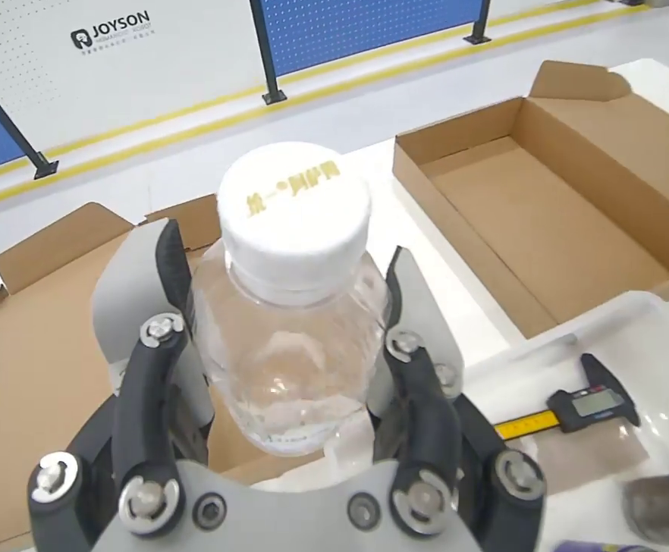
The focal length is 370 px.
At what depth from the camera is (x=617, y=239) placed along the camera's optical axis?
461 mm

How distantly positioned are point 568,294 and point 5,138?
8.848ft

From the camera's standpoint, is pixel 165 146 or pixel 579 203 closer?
pixel 579 203

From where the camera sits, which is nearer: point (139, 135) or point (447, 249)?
point (447, 249)

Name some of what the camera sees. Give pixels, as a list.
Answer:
- clear bottle (287,346)

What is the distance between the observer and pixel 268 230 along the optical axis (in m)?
0.077

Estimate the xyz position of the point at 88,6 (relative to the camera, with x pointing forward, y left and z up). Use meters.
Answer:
(1.520, 1.182, 1.304)

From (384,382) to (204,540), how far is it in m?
0.054

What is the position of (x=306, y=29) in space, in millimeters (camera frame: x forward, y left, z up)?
(2026, 156, 1446)

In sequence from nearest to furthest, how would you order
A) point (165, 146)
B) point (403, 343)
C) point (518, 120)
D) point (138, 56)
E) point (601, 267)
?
point (403, 343) → point (601, 267) → point (518, 120) → point (138, 56) → point (165, 146)

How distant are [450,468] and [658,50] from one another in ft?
11.393

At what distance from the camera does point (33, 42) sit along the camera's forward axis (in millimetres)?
1534

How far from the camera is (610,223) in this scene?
47.6cm

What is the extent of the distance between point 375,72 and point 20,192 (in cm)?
233.0

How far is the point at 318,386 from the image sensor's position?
100mm

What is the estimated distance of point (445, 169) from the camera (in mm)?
549

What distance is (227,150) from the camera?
196.5 cm

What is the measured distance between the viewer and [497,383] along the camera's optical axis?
37.3cm
